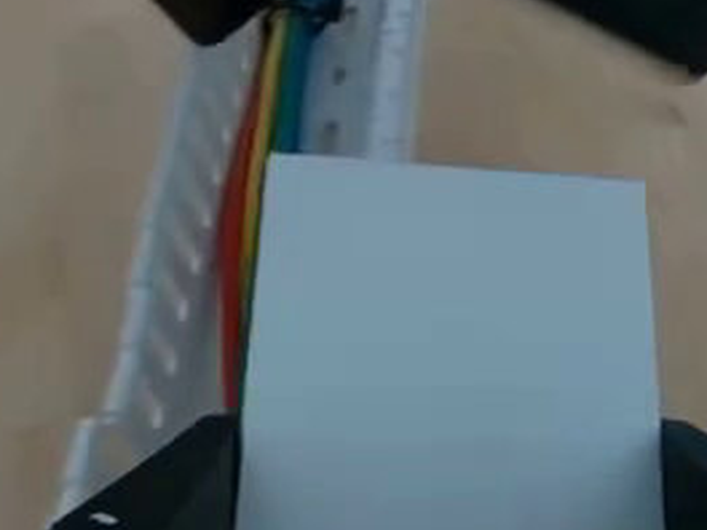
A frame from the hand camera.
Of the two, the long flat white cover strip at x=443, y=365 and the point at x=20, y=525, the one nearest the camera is the long flat white cover strip at x=443, y=365.
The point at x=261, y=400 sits 104mm from the camera.
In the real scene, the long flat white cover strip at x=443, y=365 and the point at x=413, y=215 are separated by 21mm, point to point.
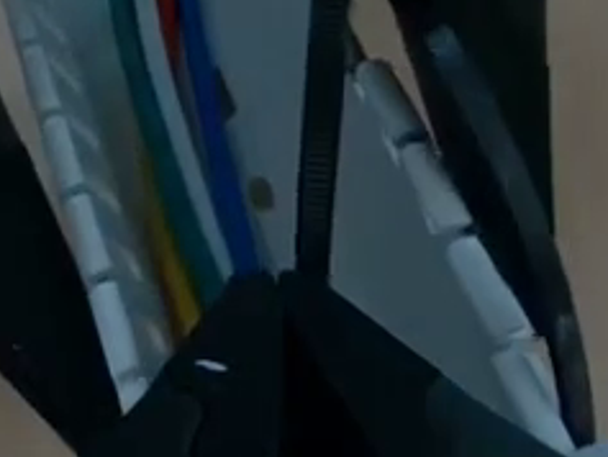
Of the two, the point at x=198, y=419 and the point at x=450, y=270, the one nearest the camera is the point at x=198, y=419.
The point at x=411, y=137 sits 114mm from the camera.
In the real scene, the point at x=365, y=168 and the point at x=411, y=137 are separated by 7mm, point to point.
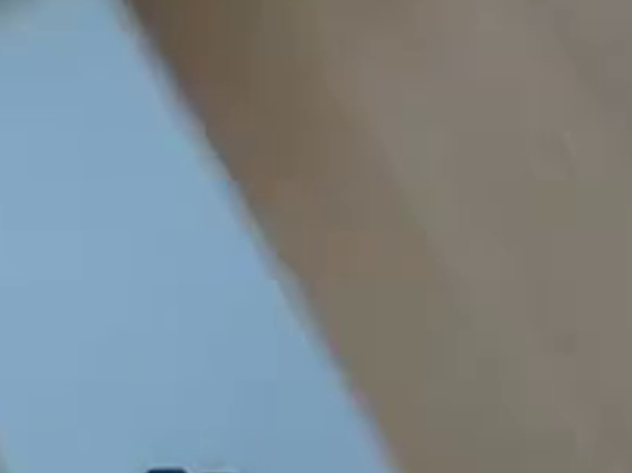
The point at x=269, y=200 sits 217mm from the camera.
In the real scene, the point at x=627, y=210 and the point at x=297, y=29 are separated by 77mm, point to point.
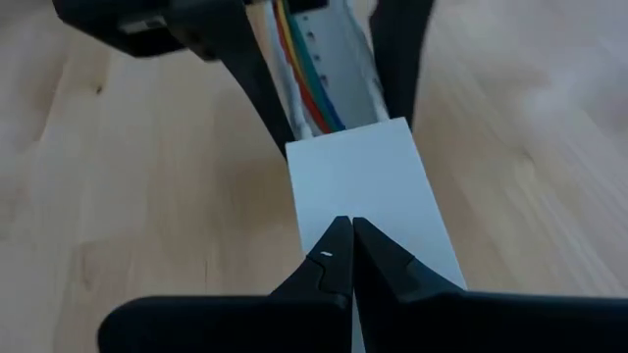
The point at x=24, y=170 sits 216mm from the camera.
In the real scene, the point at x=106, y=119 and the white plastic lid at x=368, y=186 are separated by 211mm, point to point.
